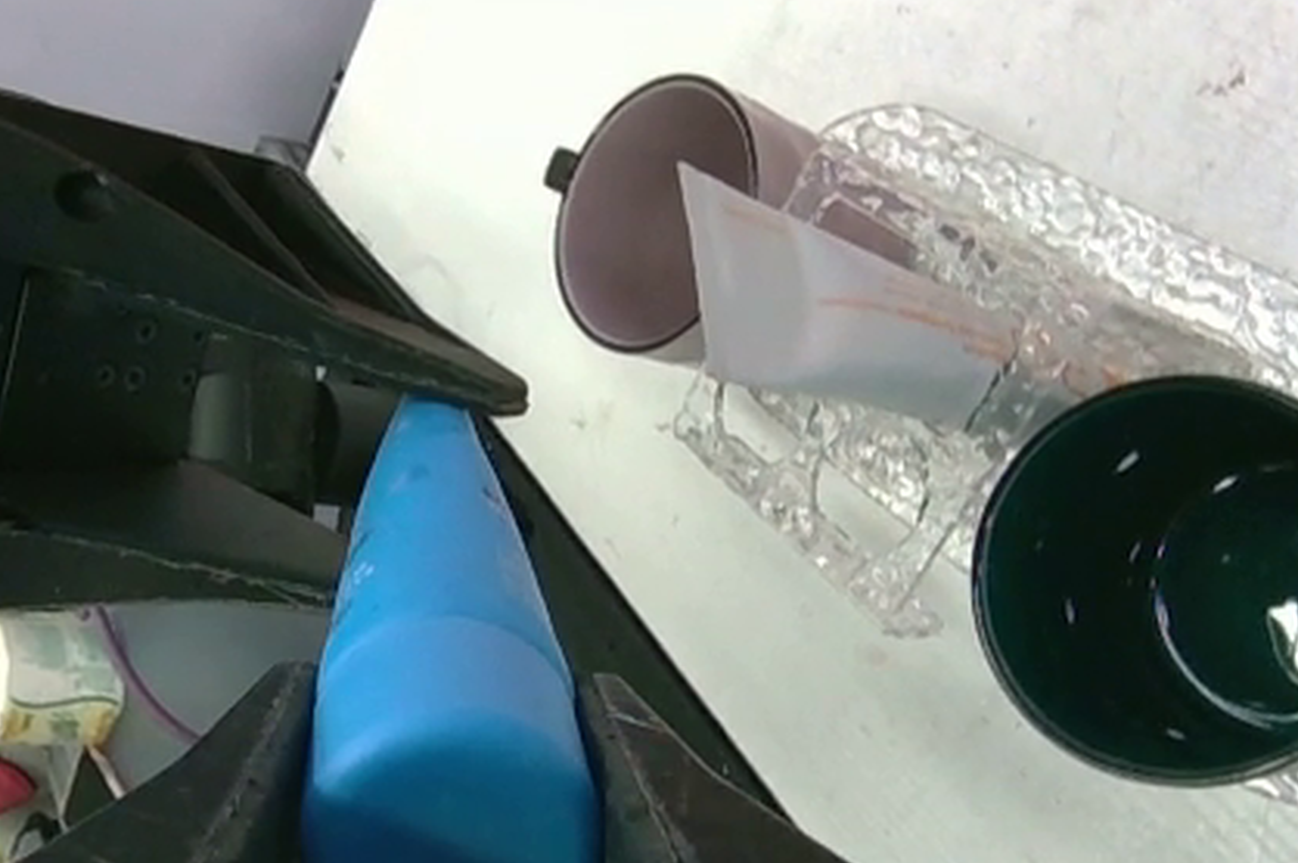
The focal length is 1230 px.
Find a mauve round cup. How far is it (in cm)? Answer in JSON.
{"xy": [622, 228], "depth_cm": 43.4}
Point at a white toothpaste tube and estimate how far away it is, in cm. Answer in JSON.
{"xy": [808, 311], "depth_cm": 26.8}
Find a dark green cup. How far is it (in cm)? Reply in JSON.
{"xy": [1209, 575], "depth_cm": 32.1}
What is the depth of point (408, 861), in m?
0.107
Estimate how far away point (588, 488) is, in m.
0.538
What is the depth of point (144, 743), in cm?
91.1
